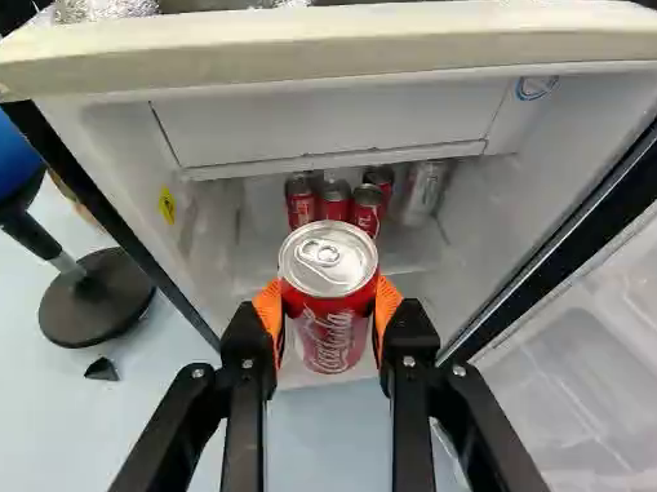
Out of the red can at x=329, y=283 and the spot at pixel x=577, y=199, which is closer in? the red can at x=329, y=283
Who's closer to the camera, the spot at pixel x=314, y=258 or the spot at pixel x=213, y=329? the spot at pixel x=314, y=258
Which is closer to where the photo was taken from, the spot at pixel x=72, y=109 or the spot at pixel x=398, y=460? the spot at pixel x=398, y=460
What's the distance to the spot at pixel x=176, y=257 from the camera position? 12.4 in
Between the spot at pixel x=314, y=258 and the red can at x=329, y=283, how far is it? 0.7 in
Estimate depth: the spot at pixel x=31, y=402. 29.2 in
